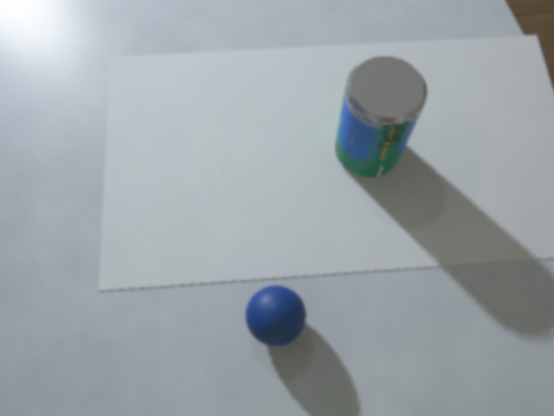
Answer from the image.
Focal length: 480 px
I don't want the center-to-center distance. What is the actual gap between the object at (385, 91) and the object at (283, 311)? 15.1 centimeters
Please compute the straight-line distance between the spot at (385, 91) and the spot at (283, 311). 21.7 centimeters
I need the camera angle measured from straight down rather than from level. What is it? 24 degrees
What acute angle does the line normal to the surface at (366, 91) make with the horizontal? 90 degrees
